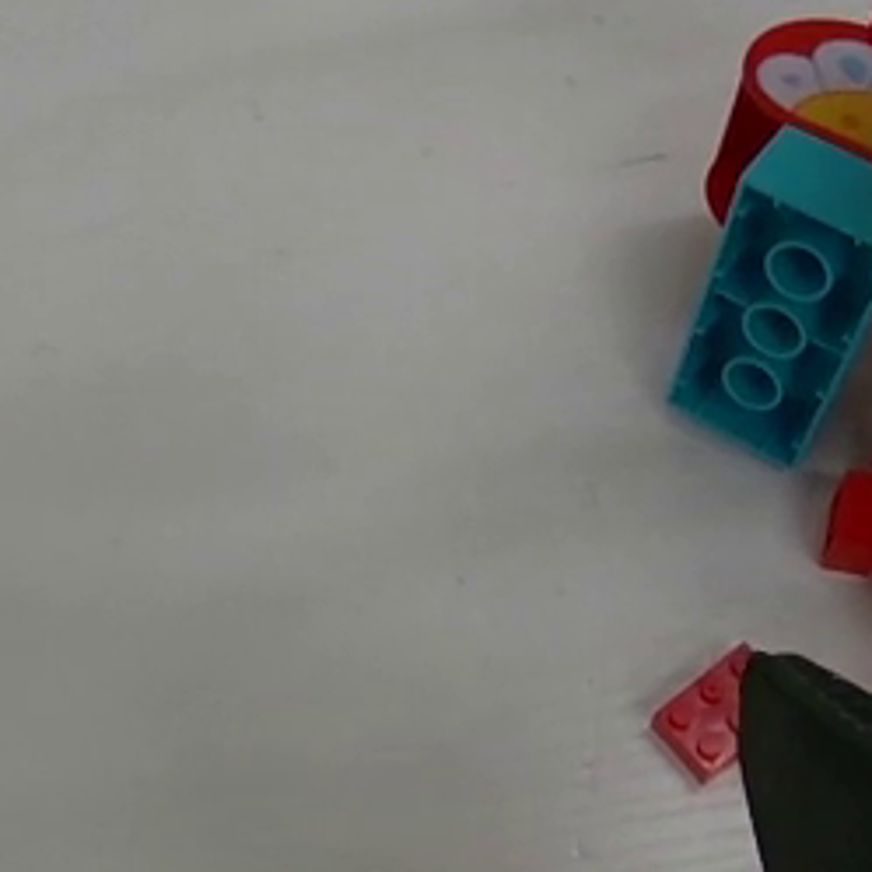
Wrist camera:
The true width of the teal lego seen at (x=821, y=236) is 32 mm.
